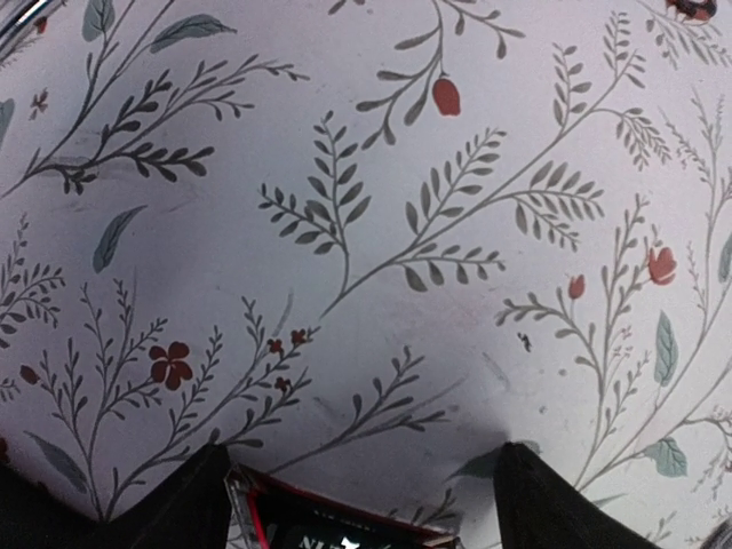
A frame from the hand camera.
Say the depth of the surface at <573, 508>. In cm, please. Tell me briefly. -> The surface at <573, 508> sits 5.9 centimetres from the camera.
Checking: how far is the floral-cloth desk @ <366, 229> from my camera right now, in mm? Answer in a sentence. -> From where the picture was taken, the floral-cloth desk @ <366, 229> is about 93 millimetres away.
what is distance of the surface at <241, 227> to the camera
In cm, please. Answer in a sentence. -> In this image, the depth of the surface at <241, 227> is roughly 9.4 centimetres.
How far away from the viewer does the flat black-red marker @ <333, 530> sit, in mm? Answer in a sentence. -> The flat black-red marker @ <333, 530> has a depth from the camera of 93 millimetres.
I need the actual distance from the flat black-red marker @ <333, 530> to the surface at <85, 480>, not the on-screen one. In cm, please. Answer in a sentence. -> The surface at <85, 480> lies at a distance from the flat black-red marker @ <333, 530> of about 8.7 centimetres.
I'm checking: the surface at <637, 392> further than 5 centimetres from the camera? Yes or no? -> yes
